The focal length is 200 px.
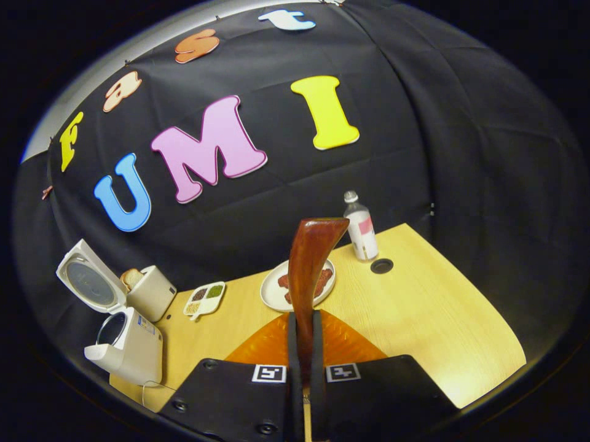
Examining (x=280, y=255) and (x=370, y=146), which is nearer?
(x=370, y=146)

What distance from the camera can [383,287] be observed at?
0.355 meters

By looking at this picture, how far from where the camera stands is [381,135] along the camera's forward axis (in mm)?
579

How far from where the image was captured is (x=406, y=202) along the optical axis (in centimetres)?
67.3

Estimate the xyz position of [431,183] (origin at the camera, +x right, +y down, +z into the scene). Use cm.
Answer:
(53.8, -17.2, 63.1)

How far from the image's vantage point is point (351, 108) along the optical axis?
0.545 metres

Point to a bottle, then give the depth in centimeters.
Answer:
(361, 227), 41.6 centimeters

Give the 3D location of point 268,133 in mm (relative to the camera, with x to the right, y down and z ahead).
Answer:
(-87, -316, 569)

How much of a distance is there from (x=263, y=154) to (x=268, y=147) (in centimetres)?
3.0

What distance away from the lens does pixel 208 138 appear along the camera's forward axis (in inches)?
22.05

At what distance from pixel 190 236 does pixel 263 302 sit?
0.442m

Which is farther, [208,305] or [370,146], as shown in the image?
[370,146]

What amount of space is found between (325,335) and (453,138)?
736mm

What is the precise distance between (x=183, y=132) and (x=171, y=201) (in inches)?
11.40

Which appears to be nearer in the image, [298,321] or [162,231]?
[298,321]

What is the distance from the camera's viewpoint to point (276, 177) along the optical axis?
62.3cm

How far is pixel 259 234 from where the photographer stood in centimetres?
69.4

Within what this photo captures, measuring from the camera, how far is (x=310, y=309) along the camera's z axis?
0.114m
